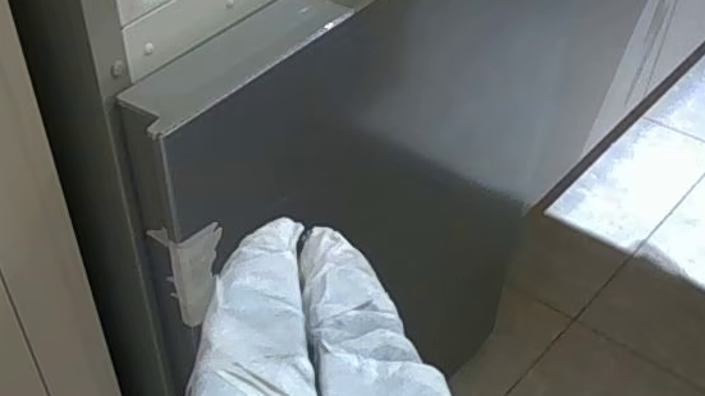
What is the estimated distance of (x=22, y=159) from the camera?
59.5cm

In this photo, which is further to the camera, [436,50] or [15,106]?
[436,50]

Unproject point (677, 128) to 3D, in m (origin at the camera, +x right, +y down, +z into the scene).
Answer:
(0.636, -0.131, 1.800)

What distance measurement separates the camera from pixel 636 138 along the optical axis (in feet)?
5.78

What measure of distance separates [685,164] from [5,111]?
1.45 meters

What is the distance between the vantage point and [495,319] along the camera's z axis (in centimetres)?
140.5

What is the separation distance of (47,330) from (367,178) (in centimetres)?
33.5

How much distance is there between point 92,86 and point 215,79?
0.09 m

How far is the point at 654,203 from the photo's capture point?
1.64m

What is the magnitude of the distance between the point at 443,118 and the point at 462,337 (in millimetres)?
490

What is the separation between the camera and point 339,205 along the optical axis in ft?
2.63

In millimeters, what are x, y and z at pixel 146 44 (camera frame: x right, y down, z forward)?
(-148, -110, 596)

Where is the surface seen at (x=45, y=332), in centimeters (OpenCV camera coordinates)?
(-26.5, 11.5, 68.6)

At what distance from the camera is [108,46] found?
57.5 cm

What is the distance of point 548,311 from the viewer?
4.690 ft

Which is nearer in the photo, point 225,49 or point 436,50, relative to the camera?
point 225,49

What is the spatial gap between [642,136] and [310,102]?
4.055 feet

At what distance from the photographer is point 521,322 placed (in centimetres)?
140.5

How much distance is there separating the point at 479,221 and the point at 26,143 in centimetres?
67.8

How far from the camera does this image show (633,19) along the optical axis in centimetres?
134.9
